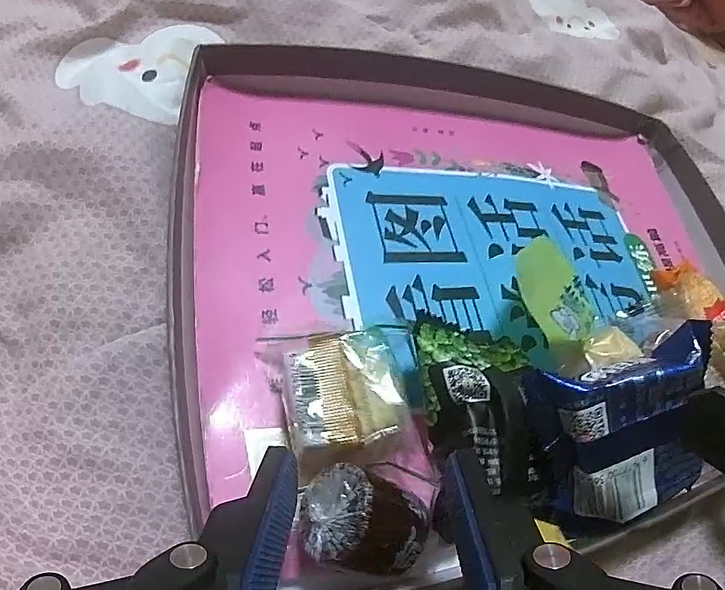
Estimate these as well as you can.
the surface at 513,359 to the surface at 313,77 dist (mm): 166
the surface at 428,324/the surface at 374,27 farther from lens: surface at 374,27
camera depth of the surface at 513,359 (mm): 157
the surface at 439,289 depth (mm): 196
